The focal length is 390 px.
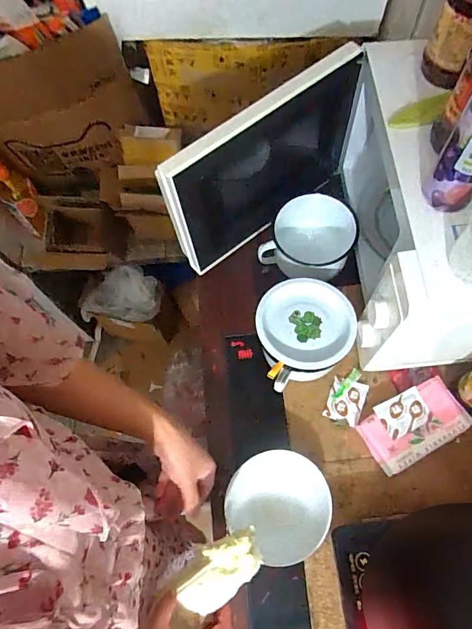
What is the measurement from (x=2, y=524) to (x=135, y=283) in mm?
1073

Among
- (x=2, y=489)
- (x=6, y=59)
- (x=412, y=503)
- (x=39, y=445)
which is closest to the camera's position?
(x=2, y=489)

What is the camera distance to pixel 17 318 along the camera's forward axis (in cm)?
32.5

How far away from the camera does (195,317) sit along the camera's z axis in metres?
1.414

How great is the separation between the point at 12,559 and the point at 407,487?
0.545 m

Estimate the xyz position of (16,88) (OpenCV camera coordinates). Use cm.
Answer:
(-38.6, -39.4, 77.7)

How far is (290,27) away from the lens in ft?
2.453

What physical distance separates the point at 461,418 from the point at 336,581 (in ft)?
1.024

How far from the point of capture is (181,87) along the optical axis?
34.12 inches

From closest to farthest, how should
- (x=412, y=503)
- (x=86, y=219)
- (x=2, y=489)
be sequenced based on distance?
(x=2, y=489)
(x=412, y=503)
(x=86, y=219)

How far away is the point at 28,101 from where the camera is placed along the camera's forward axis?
2.633 ft

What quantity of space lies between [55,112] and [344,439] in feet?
2.679

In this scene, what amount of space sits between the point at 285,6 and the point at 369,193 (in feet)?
1.099

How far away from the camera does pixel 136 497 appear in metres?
0.363

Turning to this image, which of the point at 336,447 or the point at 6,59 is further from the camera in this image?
the point at 6,59

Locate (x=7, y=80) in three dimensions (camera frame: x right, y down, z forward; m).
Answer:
(-0.392, -0.398, 0.762)

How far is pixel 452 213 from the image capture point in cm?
47.2

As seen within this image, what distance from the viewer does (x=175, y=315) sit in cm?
142.6

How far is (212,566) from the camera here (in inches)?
15.86

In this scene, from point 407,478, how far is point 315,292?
32.3 centimetres

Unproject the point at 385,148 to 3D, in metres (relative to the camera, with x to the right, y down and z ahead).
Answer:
(0.260, -0.278, 0.697)

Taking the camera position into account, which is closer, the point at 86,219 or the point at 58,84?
the point at 58,84

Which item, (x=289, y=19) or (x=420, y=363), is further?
(x=289, y=19)
